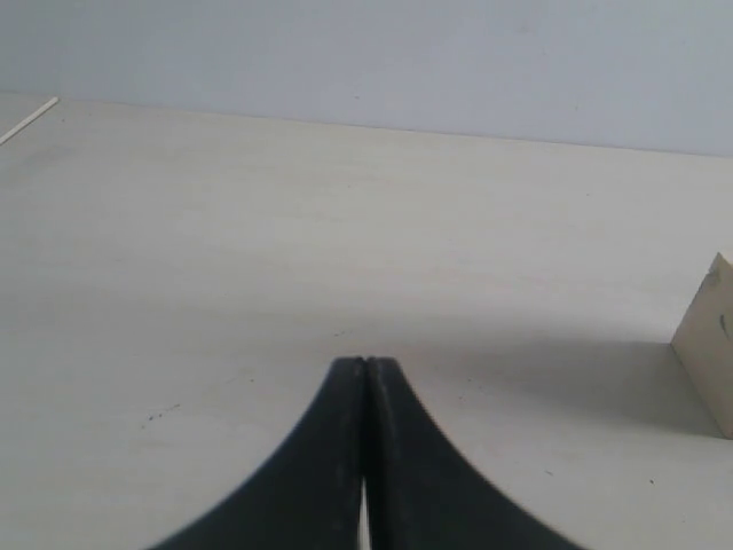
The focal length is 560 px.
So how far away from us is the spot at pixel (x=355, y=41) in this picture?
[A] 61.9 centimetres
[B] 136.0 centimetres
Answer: A
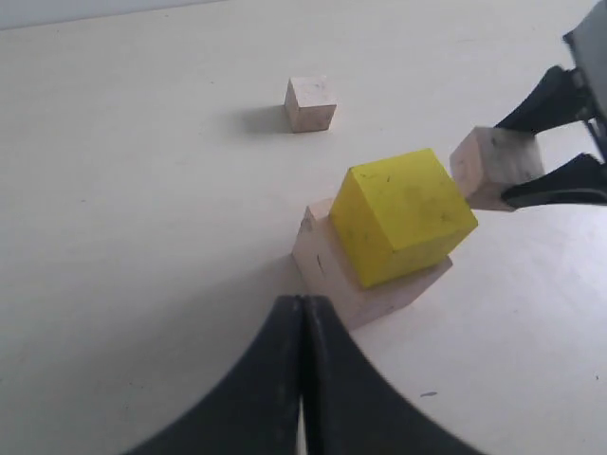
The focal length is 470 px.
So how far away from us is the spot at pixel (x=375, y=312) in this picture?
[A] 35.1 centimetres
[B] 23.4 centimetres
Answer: A
